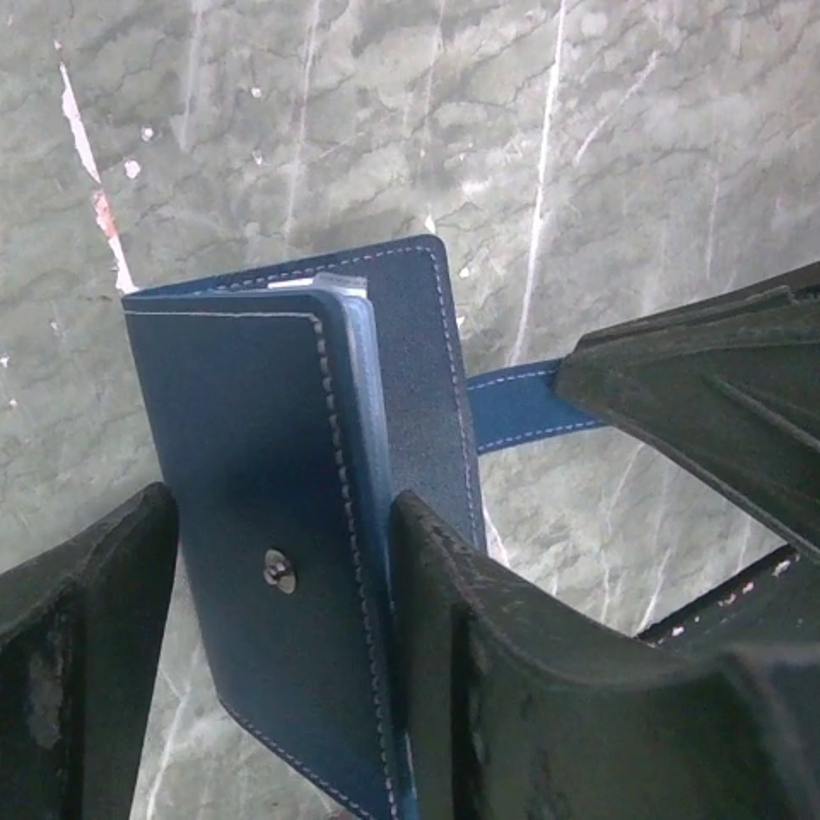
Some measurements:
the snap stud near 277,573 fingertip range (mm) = 14
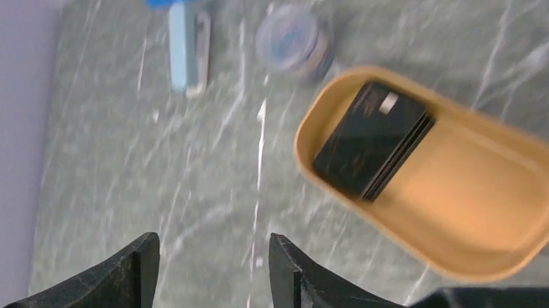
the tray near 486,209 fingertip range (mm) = 228
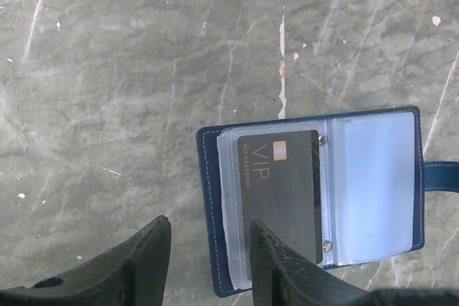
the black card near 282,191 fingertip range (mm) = 65
